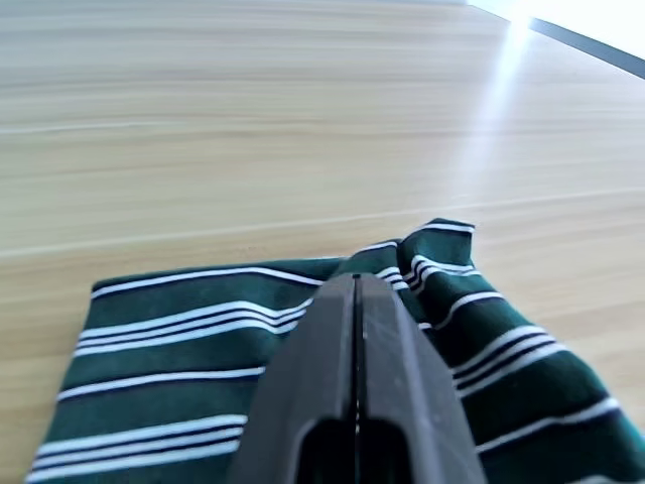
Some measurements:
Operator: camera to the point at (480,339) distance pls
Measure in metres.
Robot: 0.083 m.
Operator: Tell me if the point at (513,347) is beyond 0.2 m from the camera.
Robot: Nope.
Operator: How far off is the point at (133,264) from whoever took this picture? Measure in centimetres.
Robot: 14.4 cm.
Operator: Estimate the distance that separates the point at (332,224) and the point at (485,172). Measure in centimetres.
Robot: 12.3 cm.
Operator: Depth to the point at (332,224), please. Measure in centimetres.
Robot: 16.9 cm.
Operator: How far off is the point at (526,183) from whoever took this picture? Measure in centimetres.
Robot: 21.0 cm.
